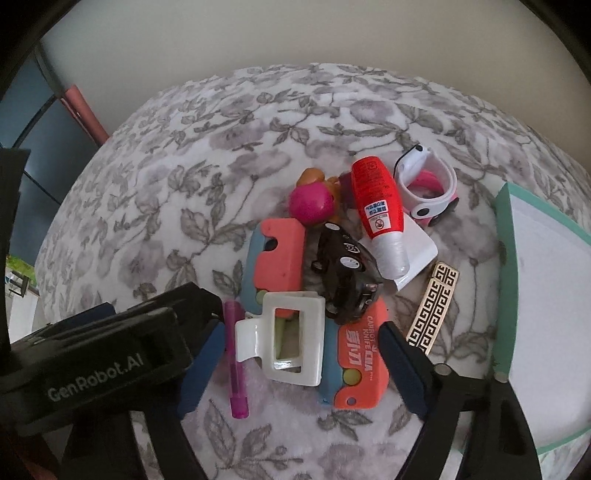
What's the camera's distance to pixel <106, 294>? No need to be exact.

It's roughly 8 inches from the lens.

In the actual world, pixel <388, 394> is how far from pixel <122, 223>? No need to be exact.

Just about 13 inches.

Please tell me the depth of pixel <312, 119> as seen from the camera. No need to be exact.

It's roughly 9 inches from the lens.

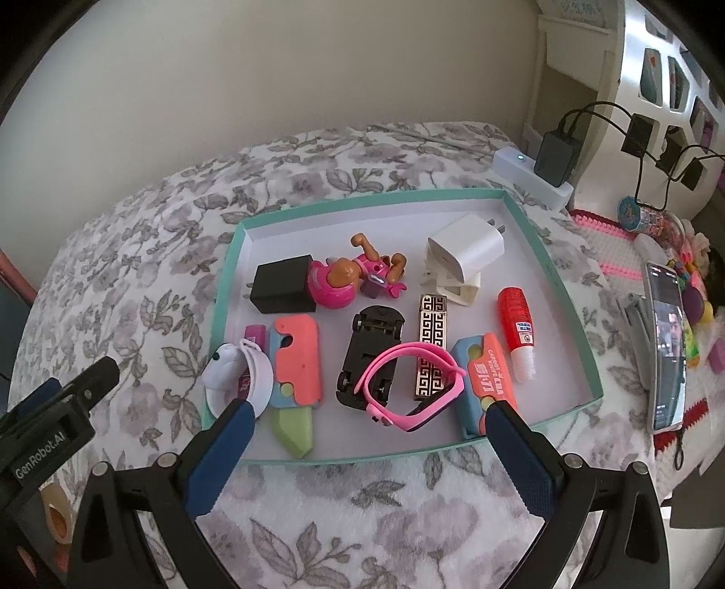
What's the camera's distance to pixel <144, 210>? No need to be exact.

It's roughly 15 inches from the lens.

In the actual world, pixel <531, 183> is how far from pixel <510, 202>? No need to be exact.

Just about 3 inches.

Please tell me the depth of pixel <510, 202> as seen from the camera. No need to be exact.

It's roughly 10 inches from the lens.

